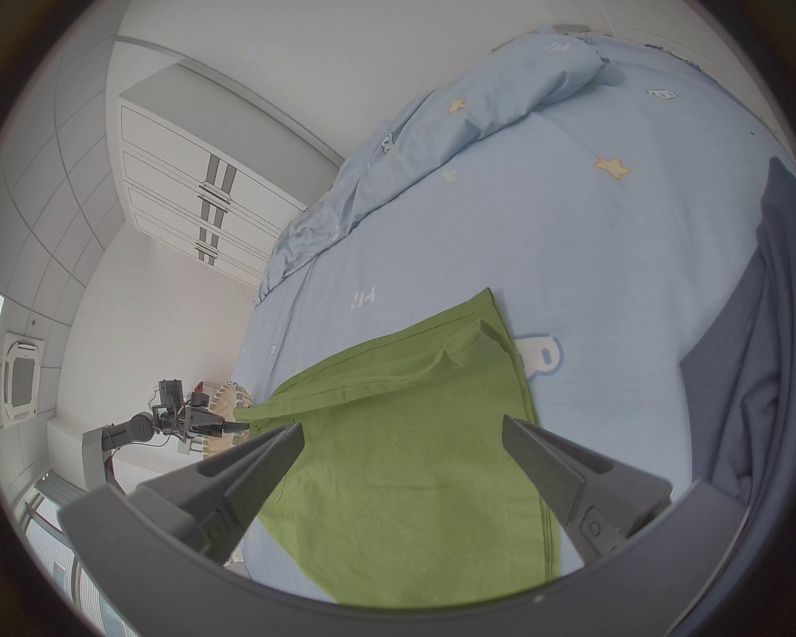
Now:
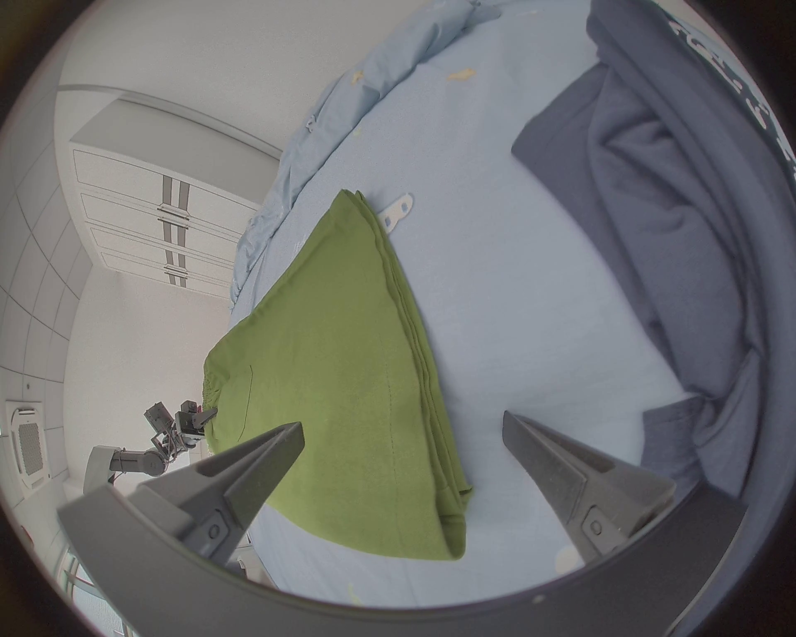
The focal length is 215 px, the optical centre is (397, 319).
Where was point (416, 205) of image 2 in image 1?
[566, 365]
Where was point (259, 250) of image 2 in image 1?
[301, 262]
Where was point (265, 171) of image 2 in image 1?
[316, 172]
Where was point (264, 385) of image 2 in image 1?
[309, 463]
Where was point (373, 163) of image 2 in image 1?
[489, 244]
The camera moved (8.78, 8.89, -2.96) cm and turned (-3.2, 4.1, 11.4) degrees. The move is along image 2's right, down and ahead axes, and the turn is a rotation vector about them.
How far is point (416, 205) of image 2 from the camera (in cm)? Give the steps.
Match in image 1: (566, 365)
Lens distortion: too large to triangulate
Depth ≈ 15.3 cm
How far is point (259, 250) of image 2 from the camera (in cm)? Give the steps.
Match in image 1: (301, 262)
Lens distortion: too large to triangulate
Depth ≈ 67.2 cm
